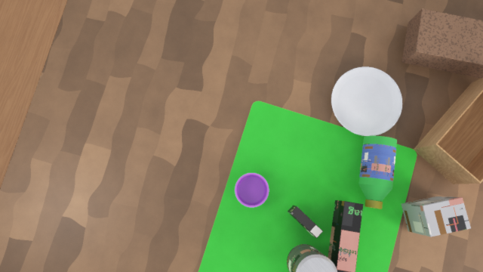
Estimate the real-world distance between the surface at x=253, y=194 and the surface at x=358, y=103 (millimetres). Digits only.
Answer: 274
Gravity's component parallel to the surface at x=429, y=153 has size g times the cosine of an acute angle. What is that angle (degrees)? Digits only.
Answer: 0
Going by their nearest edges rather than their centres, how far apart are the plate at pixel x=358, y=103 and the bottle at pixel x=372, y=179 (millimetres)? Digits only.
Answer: 5
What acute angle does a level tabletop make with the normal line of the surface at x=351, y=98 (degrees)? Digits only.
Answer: 90
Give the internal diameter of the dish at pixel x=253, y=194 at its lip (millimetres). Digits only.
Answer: 57
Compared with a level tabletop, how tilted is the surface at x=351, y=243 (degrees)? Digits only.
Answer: 0
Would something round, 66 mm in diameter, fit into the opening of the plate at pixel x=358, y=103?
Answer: Yep
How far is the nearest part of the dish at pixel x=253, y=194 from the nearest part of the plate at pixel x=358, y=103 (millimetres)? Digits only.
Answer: 183
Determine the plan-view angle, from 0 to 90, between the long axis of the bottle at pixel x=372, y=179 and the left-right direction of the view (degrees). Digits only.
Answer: 81
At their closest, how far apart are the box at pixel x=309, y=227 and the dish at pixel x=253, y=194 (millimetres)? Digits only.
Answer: 47
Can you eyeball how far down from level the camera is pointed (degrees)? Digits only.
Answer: 82
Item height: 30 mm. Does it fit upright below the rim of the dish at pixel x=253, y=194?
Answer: Nope
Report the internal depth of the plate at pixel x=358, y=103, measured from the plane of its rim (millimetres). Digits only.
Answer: 10
